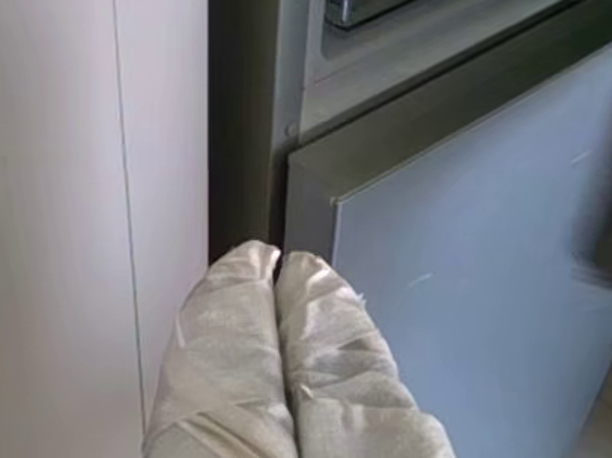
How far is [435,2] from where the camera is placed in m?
0.714

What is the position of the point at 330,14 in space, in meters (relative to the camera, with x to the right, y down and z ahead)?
(0.013, -0.134, 0.643)

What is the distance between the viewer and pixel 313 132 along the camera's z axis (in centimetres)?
65.8

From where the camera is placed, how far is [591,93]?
80.7 cm

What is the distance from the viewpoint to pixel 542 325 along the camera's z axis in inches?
39.55

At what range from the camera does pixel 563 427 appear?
4.218ft

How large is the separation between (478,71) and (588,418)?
0.864 meters

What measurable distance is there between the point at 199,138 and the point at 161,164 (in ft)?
0.104

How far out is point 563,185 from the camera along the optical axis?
33.93 inches

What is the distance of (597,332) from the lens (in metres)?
1.169

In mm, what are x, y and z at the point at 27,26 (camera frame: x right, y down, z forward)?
(-135, -98, 475)

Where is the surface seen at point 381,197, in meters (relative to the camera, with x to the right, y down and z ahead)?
(0.046, -0.019, 0.642)

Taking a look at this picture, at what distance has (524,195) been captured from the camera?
805 mm

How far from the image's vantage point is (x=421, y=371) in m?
0.839

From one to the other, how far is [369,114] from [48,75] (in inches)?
9.92
